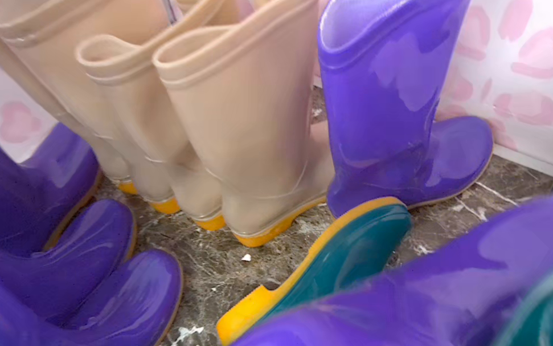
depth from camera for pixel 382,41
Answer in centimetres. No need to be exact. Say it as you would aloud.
Twenty-seven centimetres
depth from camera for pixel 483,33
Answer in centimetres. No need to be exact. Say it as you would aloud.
Forty-six centimetres
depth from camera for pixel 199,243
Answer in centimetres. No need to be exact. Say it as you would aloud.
Forty-nine centimetres
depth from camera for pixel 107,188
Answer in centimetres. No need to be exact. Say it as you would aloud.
Fifty-six centimetres
